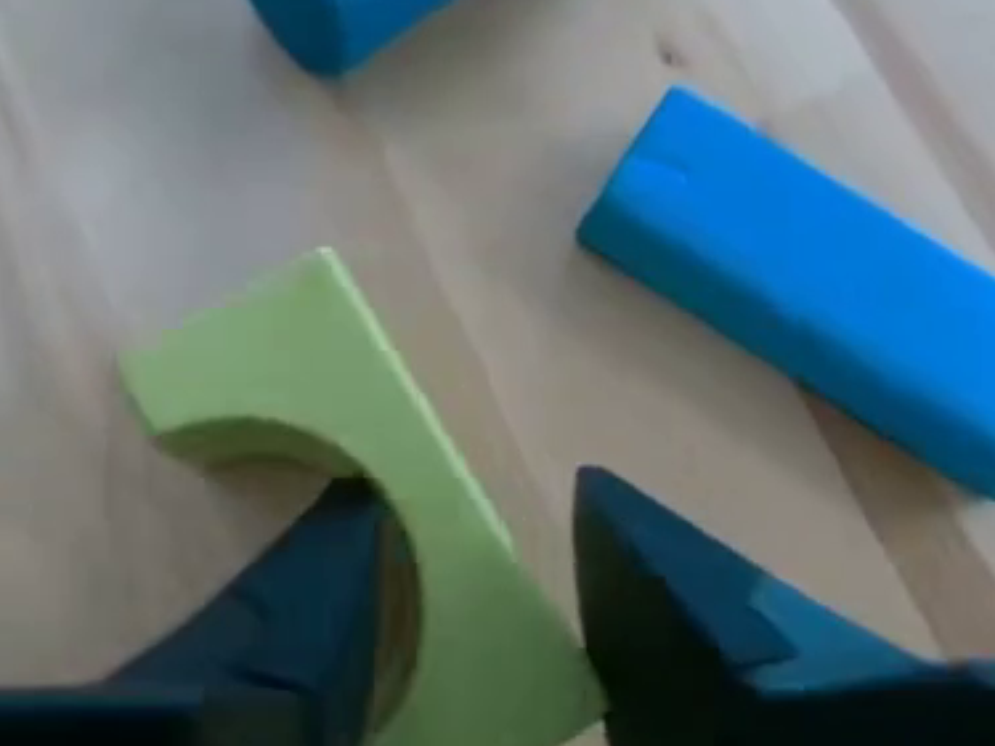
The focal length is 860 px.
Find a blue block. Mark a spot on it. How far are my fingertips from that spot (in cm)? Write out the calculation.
Where the fingertips would meet: pixel (475, 508), depth ≈ 10.9 cm
Blue block: pixel (900, 333), depth ≈ 12.2 cm
Ahead = object depth - fingertip depth = 12.2 - 10.9 = 1.3 cm
Right of the fingertips ≈ 6.2 cm
Down from the fingertips ≈ -2.2 cm
Distance = √(ahead² + right² + down²) = √(1.3² + 6.2² + (-2.2)²) = 6.7 cm
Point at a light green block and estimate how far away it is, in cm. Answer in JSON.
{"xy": [277, 378], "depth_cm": 9.9}
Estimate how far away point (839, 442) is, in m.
0.132
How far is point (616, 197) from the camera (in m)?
0.126
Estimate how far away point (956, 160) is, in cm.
14.7
